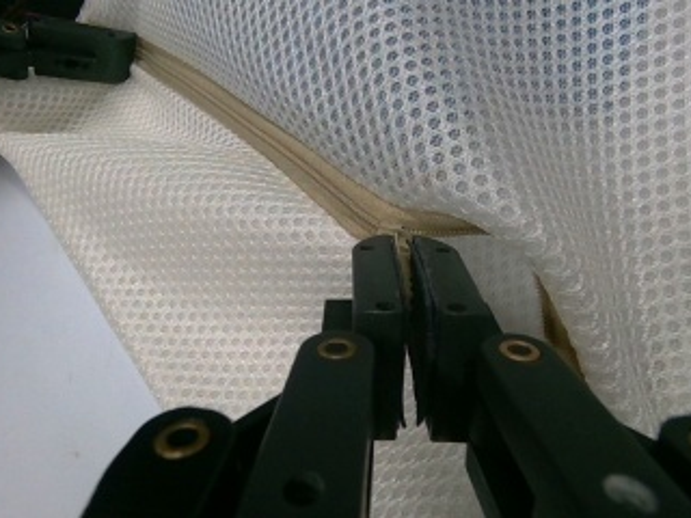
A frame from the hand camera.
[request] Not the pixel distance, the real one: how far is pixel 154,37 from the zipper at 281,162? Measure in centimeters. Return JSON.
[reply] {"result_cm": 9.3}
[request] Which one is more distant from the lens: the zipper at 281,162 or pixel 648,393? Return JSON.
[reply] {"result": "zipper at 281,162"}
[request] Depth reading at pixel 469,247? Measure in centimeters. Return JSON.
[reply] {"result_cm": 12.2}
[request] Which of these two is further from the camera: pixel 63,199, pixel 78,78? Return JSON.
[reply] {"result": "pixel 78,78"}
